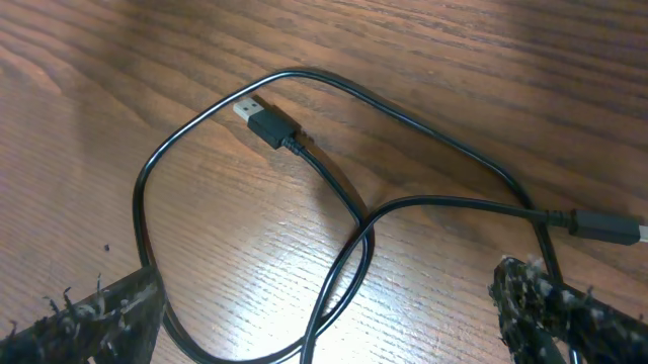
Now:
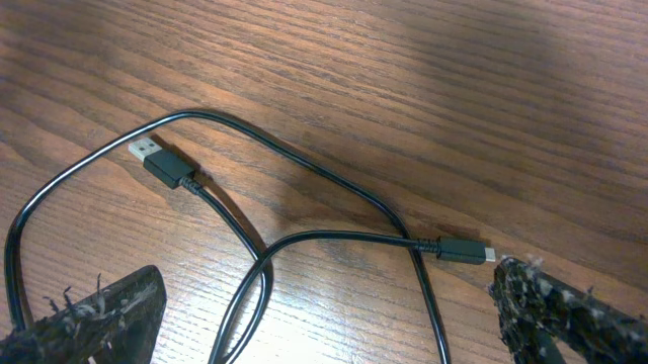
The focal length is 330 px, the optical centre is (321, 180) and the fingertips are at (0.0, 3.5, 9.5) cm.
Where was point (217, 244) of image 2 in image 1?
[317, 206]
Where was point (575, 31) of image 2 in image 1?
out of view
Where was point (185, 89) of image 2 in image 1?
[285, 48]
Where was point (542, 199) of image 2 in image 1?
out of view
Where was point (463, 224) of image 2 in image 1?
[605, 197]
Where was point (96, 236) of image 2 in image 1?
[205, 193]
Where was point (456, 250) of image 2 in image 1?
[597, 226]
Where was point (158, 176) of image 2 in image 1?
[262, 136]
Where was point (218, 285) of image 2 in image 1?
[318, 247]
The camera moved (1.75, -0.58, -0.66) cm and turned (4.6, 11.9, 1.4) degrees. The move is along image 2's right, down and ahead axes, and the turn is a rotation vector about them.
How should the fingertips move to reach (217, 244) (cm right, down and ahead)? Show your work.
Match in image 1: (317, 206)
Lens distortion: small
Corrected for the turn = (317, 206) rotated by (-4.6, -11.9, -1.4) degrees = (248, 235)
Disparity in x = 248 - 217 = 31 px
Pixels from centre = 248 - 321 = -73 px
Depth = (focal length × move right - pixels from centre × move ahead) / disparity = (330 × 1.75 - (-73) × (-0.66)) / 31 = (577.5 - 48.18) / 31 = 529.32 / 31 = 17.1 cm
Right of the camera = (x - centre x) × depth / focal length = (217 - 321) × 17.1 / 330 = -5.4 cm
Down from the camera = (y - centre y) × depth / focal length = (244 - 180) × 17.1 / 330 = 3.3 cm
Offset = (right, down, depth) - fingertips = (-5.4, 3.3, 17.1) - (0.0, 3.5, 9.5) = (-5.4, -0.2, 7.6) cm
Between the fingers? no
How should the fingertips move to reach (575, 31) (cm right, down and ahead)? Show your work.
Match in image 1: out of view, so can't triangulate
Depth by eye ≈ 17.3 cm
Right of the camera ≈ 13.5 cm
Down from the camera ≈ -7.9 cm
Offset = (right, down, depth) - fingertips = (13.5, -7.9, 17.3) - (0.0, 3.5, 9.5) = (13.5, -11.4, 7.8) cm
Between the fingers? no
